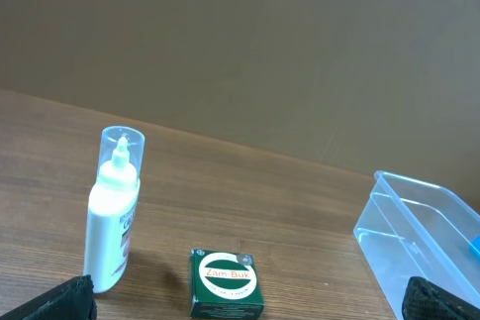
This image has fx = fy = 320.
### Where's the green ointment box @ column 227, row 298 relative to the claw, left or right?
left

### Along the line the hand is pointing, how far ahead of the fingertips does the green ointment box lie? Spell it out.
thirteen centimetres

